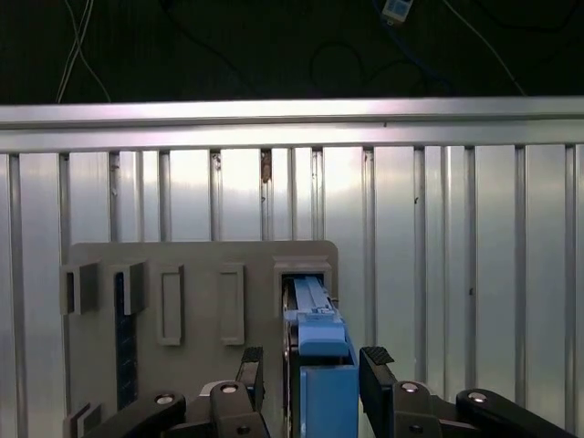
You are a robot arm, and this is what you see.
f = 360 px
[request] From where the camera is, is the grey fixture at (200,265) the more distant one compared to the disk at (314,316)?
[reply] Yes.
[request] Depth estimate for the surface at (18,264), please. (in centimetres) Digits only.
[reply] 28.6
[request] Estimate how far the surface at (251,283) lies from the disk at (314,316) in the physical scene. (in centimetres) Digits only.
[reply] 12.7
